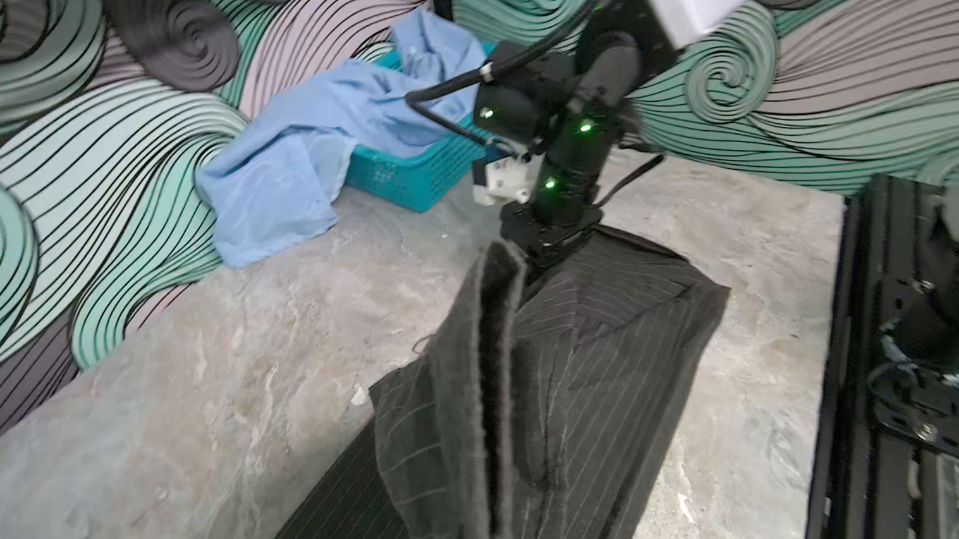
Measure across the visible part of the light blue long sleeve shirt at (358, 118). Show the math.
Physical size ≈ 51.9 cm
Endpoints: (214, 229), (470, 33)
Apparent size = sqrt((470 - 214)^2 + (229 - 33)^2) = 322 px
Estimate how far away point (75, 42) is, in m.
0.427
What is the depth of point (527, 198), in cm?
44.5
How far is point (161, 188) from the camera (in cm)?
53.3
